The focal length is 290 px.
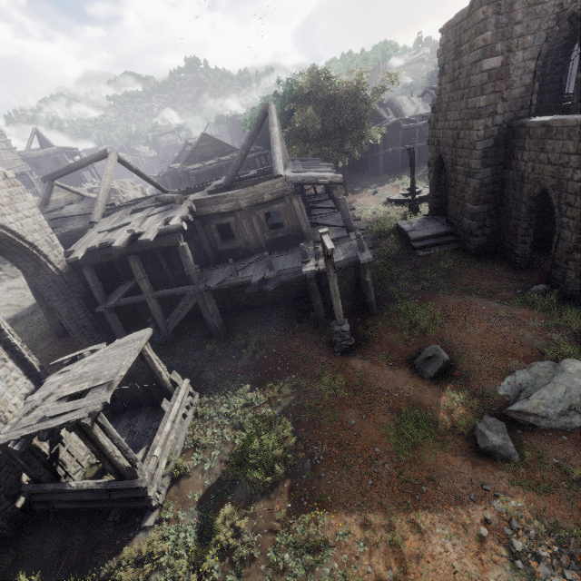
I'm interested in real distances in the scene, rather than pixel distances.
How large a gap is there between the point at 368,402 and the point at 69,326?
13120 mm

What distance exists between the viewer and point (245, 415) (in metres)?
9.23

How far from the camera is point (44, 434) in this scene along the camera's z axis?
6.35 metres

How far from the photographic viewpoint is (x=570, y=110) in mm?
12344

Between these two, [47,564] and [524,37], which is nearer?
[47,564]

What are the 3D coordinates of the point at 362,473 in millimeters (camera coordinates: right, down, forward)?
(1810, 4587, 7285)

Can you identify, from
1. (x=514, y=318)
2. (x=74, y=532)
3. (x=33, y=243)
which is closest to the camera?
(x=74, y=532)

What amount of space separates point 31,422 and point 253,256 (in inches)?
366

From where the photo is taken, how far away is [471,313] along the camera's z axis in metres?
11.3

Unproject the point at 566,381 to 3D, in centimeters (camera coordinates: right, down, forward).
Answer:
(740, 244, 778)

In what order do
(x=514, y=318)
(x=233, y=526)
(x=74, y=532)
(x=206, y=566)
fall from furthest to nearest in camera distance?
(x=514, y=318), (x=74, y=532), (x=233, y=526), (x=206, y=566)

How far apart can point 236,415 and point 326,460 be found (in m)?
3.23

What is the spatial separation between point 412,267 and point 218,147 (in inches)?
1339

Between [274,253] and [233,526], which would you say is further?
[274,253]

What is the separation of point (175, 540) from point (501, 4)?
19842 millimetres

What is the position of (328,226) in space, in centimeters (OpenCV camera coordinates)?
(200, -340, 1545)

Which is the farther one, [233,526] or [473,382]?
[473,382]

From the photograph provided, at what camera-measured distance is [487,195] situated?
13.9 m

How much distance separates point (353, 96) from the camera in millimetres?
23781

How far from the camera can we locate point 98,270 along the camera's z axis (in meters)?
14.9

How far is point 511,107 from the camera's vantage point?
12.2 m

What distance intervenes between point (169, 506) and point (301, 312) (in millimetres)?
8751

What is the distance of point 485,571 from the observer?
5387mm
